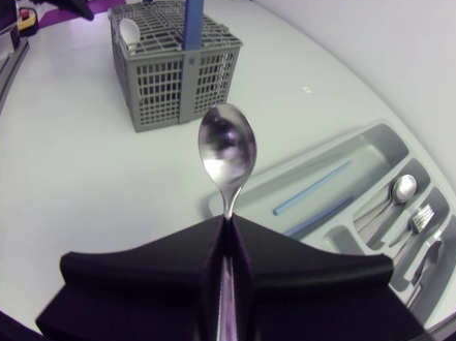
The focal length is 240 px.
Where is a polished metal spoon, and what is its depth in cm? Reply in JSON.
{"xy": [226, 151], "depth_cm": 10.4}
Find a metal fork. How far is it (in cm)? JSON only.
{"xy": [421, 217], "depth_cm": 28.9}
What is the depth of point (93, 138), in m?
0.286
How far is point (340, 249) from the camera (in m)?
0.234
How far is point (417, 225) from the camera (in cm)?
28.5
